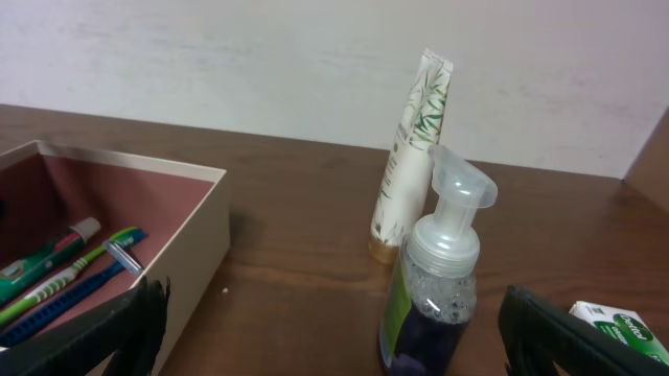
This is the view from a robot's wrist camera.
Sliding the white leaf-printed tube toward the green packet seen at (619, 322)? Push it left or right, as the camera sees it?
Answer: Right
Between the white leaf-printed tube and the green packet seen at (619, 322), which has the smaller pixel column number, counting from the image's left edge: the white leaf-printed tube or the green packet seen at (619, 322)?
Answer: The white leaf-printed tube
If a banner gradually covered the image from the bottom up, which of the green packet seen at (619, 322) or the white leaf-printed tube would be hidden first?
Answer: The green packet
